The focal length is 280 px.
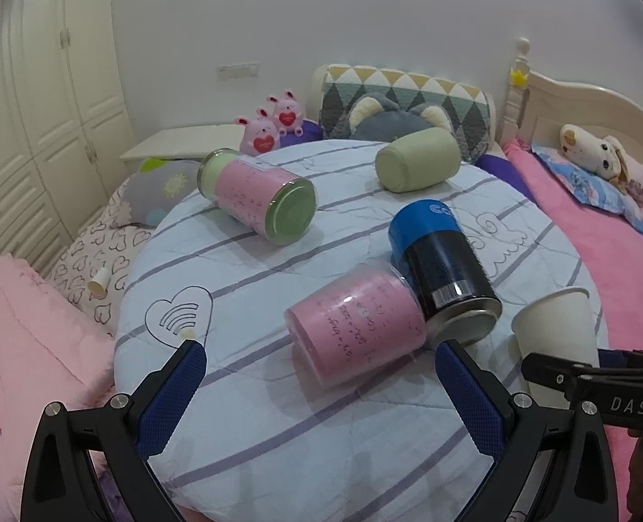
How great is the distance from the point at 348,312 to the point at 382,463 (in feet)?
0.312

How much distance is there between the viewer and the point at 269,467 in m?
0.125

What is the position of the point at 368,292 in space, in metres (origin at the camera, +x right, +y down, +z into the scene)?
(0.026, 0.018, 0.153)

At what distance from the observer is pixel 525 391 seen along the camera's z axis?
0.148 m

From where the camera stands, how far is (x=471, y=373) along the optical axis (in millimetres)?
80

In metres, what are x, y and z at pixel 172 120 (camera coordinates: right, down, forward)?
(-0.906, -0.863, 1.357)

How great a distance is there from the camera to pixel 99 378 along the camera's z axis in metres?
0.361

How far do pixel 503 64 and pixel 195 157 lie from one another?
1394 mm

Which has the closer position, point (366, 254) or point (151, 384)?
point (151, 384)

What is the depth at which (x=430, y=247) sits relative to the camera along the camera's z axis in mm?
183

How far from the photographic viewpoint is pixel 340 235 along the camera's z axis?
0.272 metres

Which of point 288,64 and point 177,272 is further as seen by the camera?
point 288,64

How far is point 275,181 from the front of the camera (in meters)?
0.228

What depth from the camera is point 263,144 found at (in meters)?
0.659

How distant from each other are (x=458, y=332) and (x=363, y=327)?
69 mm

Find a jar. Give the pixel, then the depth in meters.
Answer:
[356, 326], 0.142 meters

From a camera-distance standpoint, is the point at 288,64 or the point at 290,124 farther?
the point at 288,64

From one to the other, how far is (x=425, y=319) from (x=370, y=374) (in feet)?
0.170
